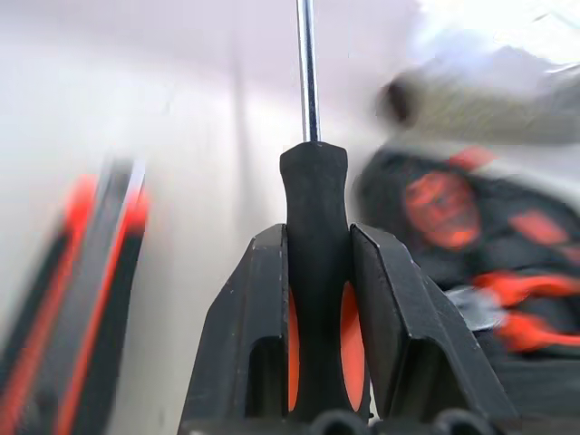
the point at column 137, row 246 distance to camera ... 13.6 cm
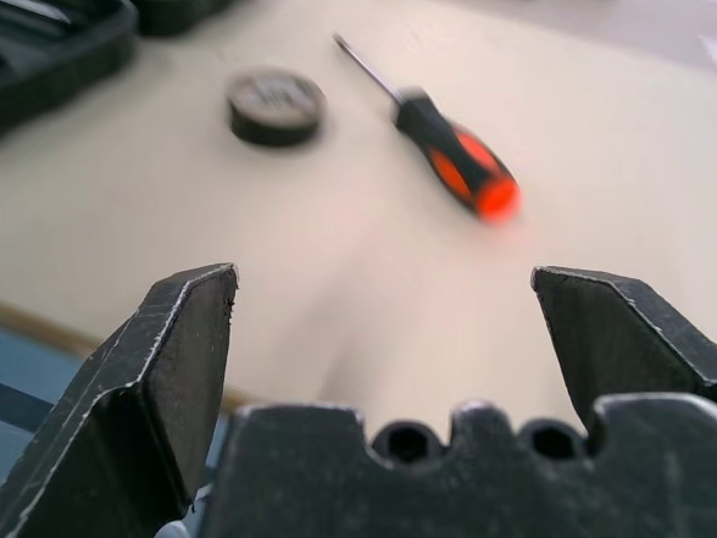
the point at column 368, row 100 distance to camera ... 27.4 cm
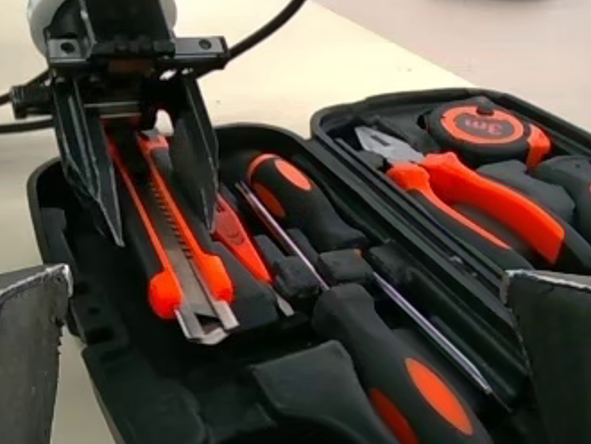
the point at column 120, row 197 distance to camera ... 27.6 cm
